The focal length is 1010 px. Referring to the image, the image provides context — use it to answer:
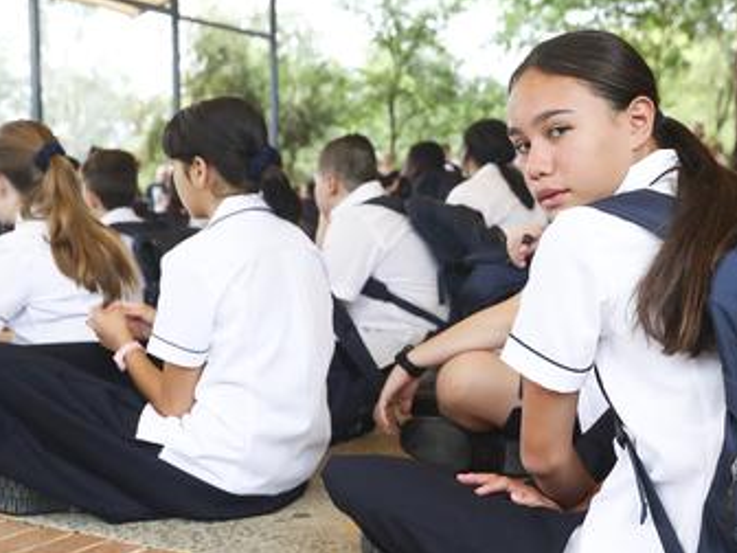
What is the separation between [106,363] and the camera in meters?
3.33

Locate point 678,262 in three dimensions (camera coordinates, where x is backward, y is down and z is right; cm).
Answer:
(-158, -2, 50)

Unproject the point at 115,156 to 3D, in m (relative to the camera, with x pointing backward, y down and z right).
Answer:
(-4.59, -0.54, -1.13)

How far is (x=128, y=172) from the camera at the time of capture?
4.64 meters

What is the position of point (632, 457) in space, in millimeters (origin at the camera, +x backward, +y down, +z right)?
(-1706, 311, 454)

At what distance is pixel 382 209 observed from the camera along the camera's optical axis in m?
4.26

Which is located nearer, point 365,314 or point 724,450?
point 724,450

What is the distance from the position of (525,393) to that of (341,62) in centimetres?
2315

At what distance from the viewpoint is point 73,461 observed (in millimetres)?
2967

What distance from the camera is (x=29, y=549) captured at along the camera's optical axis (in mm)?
2824

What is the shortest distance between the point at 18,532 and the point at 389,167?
1238 cm

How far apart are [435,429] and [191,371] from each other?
719 mm

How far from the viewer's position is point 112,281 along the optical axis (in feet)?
11.6

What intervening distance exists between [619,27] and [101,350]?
1522 cm

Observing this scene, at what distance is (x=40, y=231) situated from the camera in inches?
136

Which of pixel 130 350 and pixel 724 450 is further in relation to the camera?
pixel 130 350

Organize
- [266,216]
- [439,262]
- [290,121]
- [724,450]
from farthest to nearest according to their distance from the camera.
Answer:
1. [290,121]
2. [439,262]
3. [266,216]
4. [724,450]

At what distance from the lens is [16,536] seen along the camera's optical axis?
2.94m

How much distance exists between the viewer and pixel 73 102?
27699 millimetres

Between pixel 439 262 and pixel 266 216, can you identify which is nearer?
pixel 266 216

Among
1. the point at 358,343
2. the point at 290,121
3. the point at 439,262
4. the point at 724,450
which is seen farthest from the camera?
the point at 290,121

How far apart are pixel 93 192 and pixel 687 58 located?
1674 centimetres

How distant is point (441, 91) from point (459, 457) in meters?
21.5
